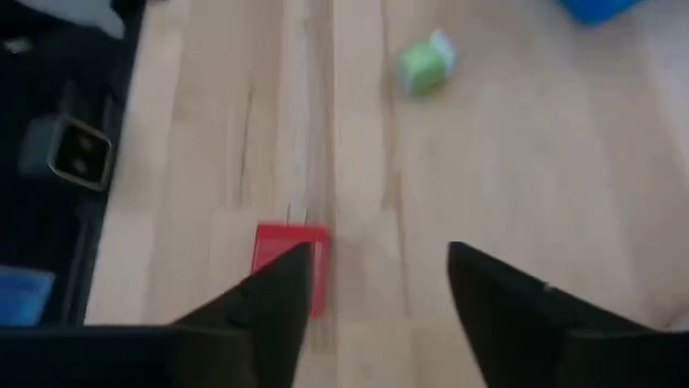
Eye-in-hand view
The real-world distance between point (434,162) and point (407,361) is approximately 135 mm.
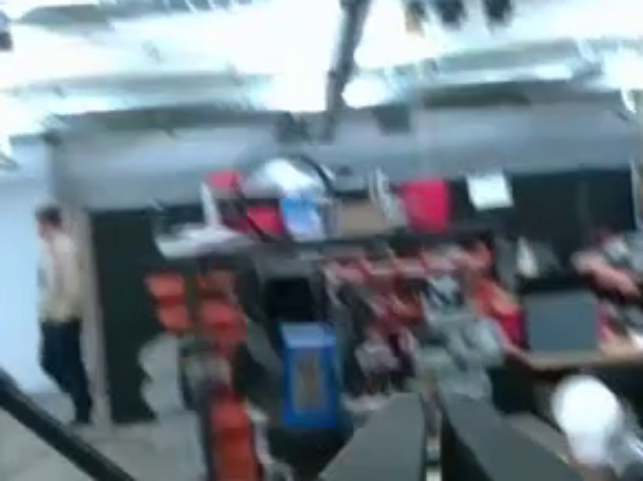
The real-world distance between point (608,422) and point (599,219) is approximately 3645 mm.
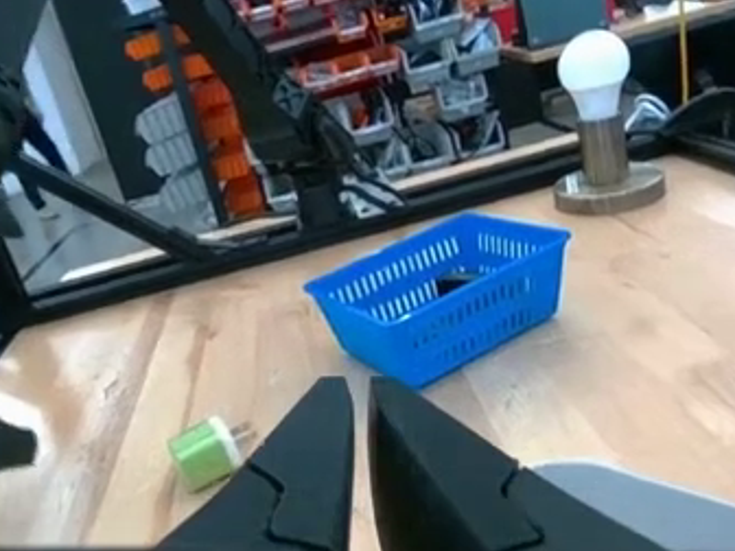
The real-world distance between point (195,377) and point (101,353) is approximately 145 mm.
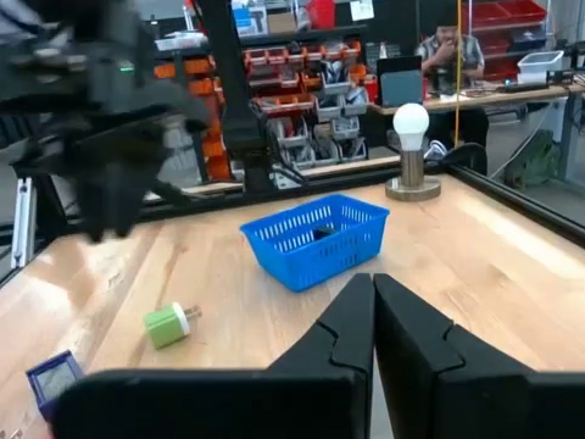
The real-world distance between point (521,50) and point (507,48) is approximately 138 mm.
